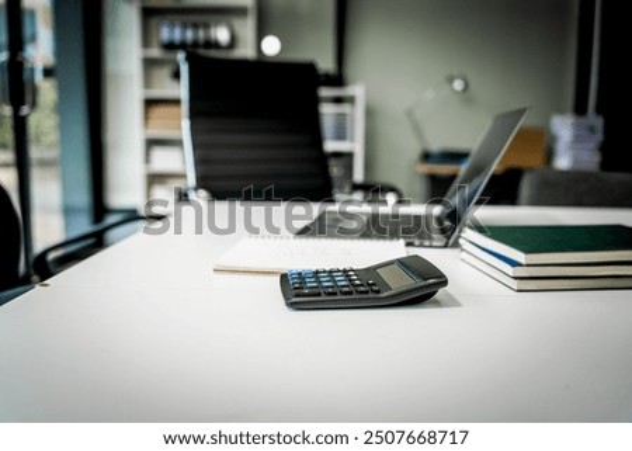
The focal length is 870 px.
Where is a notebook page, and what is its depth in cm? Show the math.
Position in the image: (305, 253)
Opposite edges: (214, 263), (405, 249)
Size in the image = √((405 - 214)² + (263 - 249)²) = 192 px
Actual size ≈ 22.4 cm
Depth = focal length · actual size / size in the image = 870 · 22.4 / 192 = 101.5 cm
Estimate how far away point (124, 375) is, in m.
0.741
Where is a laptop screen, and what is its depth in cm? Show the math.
Position in the image: (481, 167)
Opposite edges: (448, 245), (518, 108)
Size in the image = √((518 - 448)² + (245 - 108)²) = 154 px
Actual size ≈ 20.2 cm
Depth = focal length · actual size / size in the image = 870 · 20.2 / 154 = 114.1 cm
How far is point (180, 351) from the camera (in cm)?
77.6
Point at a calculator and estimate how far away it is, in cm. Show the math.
Position in the image: (363, 285)
Opposite edges: (281, 291), (447, 278)
Size in the image = √((447 - 281)² + (291 - 278)²) = 167 px
Actual size ≈ 16.7 cm
Depth = focal length · actual size / size in the image = 870 · 16.7 / 167 = 87.0 cm
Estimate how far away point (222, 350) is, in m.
0.778
